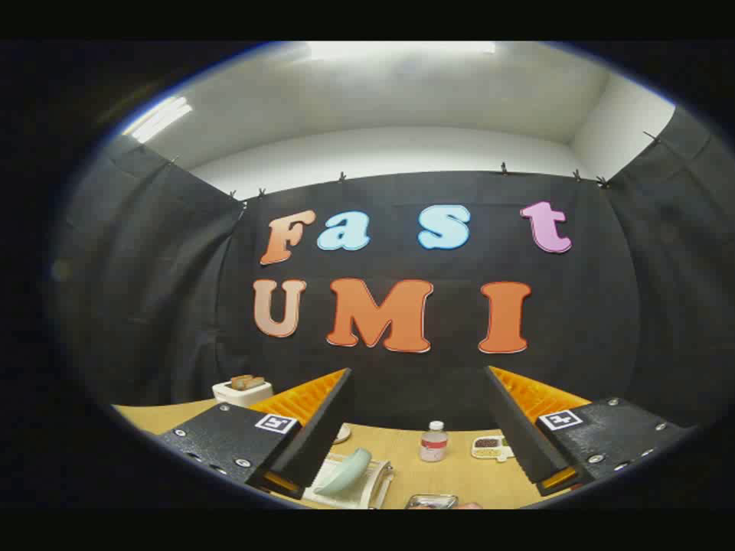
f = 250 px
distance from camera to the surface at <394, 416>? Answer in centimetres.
about 72.6 centimetres
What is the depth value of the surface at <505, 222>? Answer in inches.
about 31.4 inches
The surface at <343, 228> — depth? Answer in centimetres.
about 99.0 centimetres
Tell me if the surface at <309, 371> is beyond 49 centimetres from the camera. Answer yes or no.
yes
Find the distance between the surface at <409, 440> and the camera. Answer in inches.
about 24.3 inches
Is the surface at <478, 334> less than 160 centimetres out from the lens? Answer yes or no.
yes
